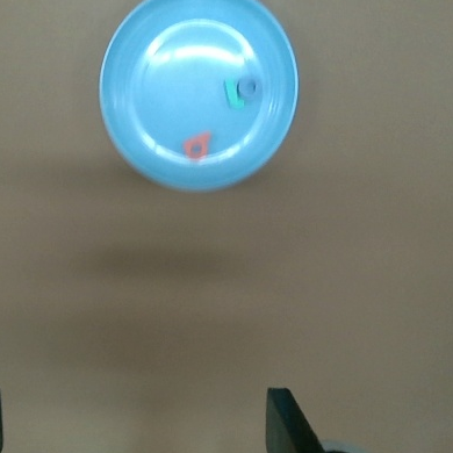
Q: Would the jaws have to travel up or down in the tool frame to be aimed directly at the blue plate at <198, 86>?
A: Shift up.
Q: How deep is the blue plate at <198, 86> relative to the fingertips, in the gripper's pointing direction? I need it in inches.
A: Approximately 12.5 inches.
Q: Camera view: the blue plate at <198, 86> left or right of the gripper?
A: Right, judging by the image.
